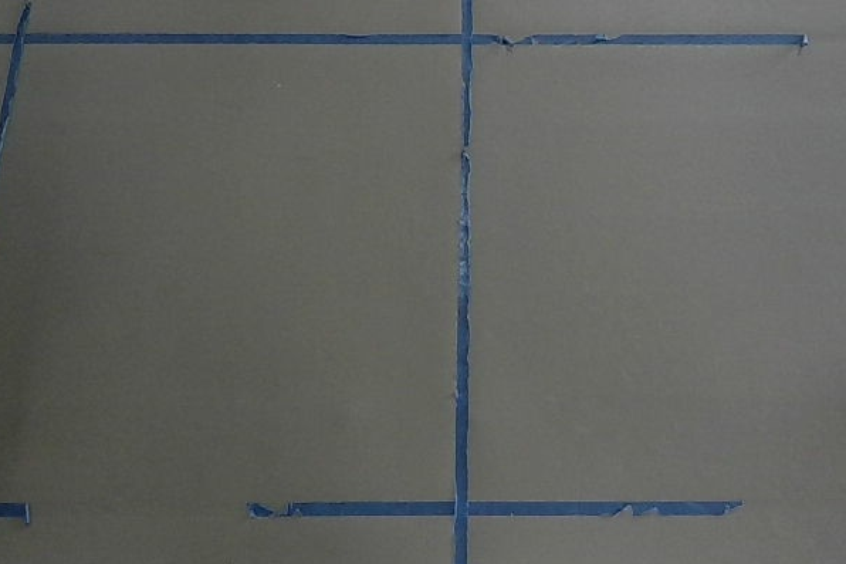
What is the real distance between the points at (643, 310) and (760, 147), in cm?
18.2
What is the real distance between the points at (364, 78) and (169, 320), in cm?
26.5
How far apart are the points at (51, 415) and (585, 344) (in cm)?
42.7
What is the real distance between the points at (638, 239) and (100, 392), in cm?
45.5
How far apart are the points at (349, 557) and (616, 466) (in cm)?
21.4
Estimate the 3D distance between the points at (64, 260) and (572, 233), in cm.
42.6
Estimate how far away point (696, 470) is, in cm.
76.7
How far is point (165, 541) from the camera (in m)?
0.744
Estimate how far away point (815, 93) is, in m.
0.884
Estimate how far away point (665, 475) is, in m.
0.764
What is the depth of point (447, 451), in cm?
77.0
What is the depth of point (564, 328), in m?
0.807
